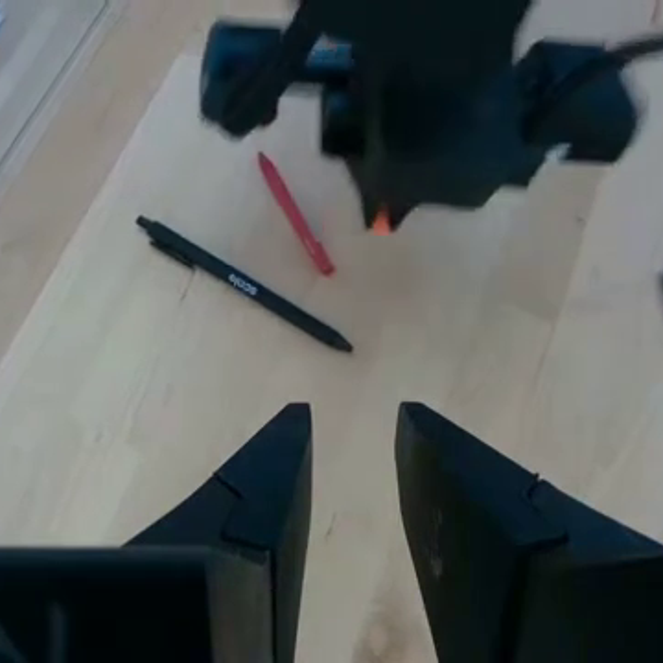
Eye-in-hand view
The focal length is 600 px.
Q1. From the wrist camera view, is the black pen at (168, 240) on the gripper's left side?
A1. yes

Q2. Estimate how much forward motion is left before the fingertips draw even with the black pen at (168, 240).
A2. Roughly 9.8in ahead of the tips.

